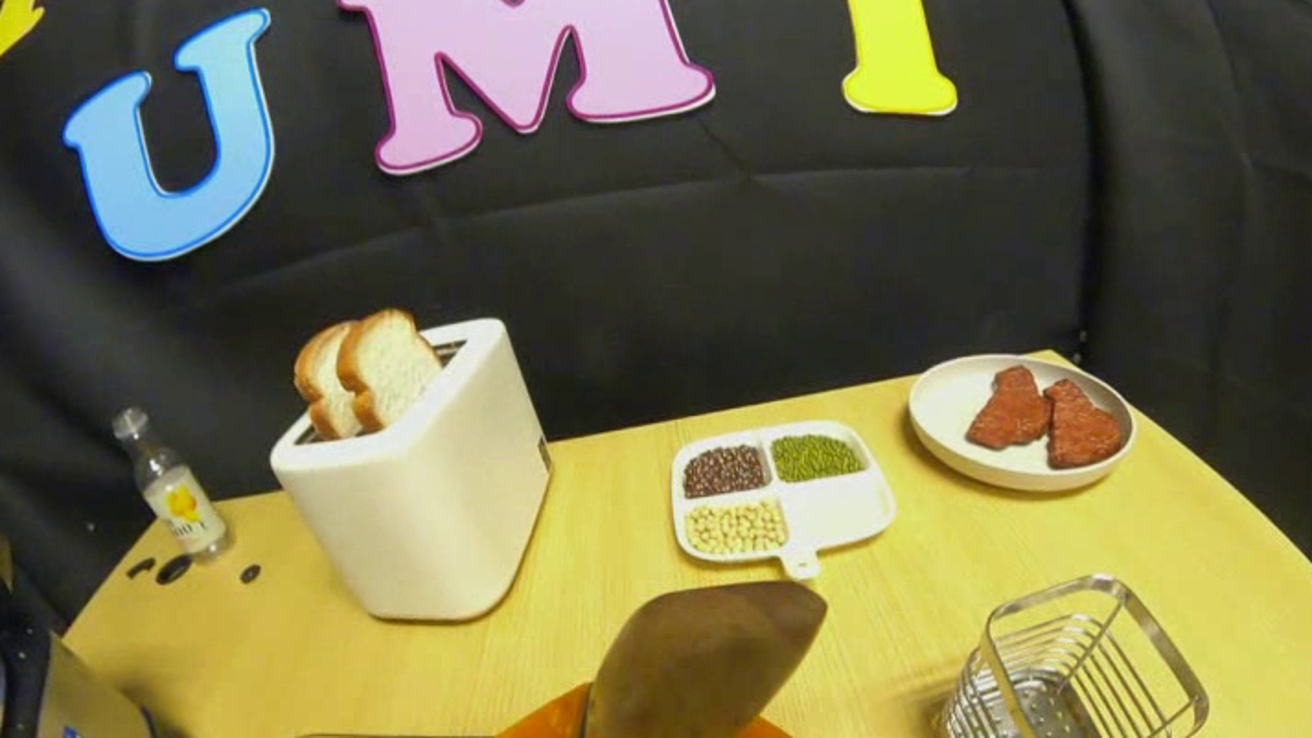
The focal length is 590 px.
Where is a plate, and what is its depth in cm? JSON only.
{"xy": [832, 507], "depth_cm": 40.1}
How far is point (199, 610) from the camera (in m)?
0.412
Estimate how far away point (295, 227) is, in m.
0.506
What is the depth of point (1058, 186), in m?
0.621
